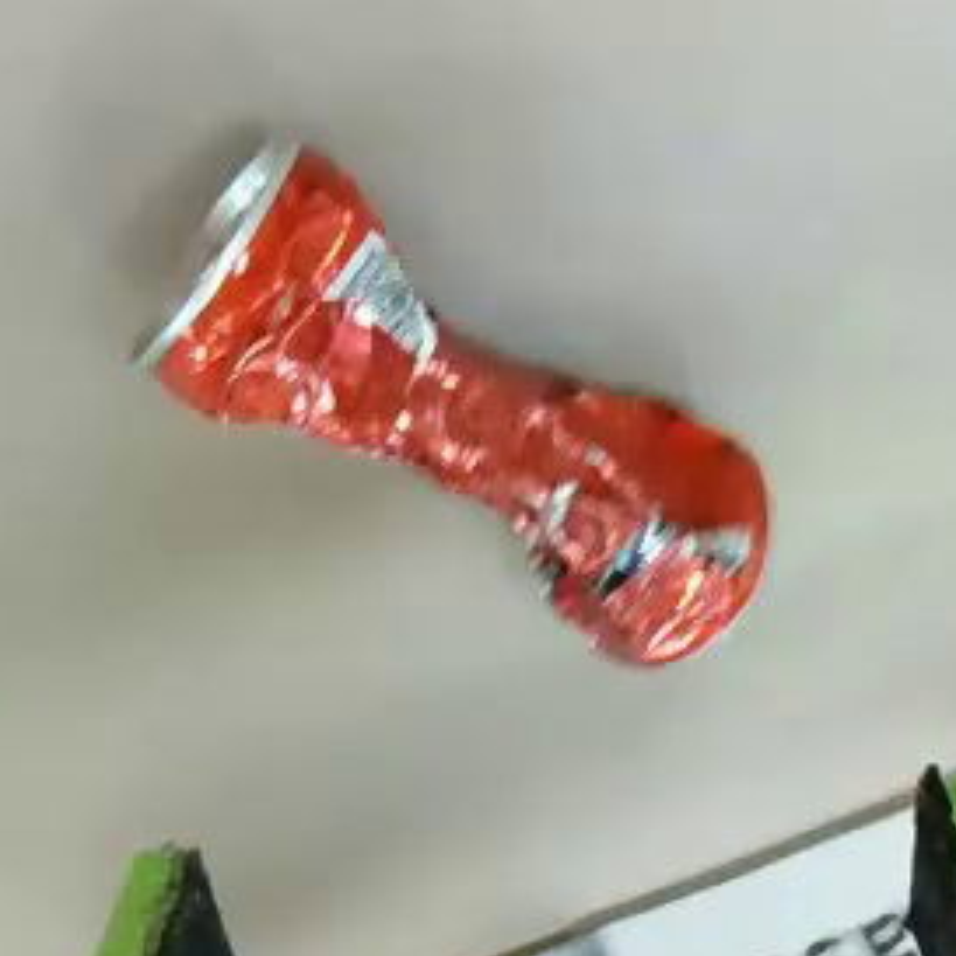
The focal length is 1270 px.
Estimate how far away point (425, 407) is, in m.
0.220
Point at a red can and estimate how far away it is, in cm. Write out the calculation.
Location: (453, 400)
Opposite edges: (214, 257), (759, 580)
Size in pixels = √((759 - 214)² + (580 - 257)²) = 634 px
Actual size ≈ 11.5 cm
Distance from the camera = focal length · actual size / size in pixels = 1270 · 11.5 / 634 = 23.0 cm
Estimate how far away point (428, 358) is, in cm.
21.8
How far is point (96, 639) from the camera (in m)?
0.269
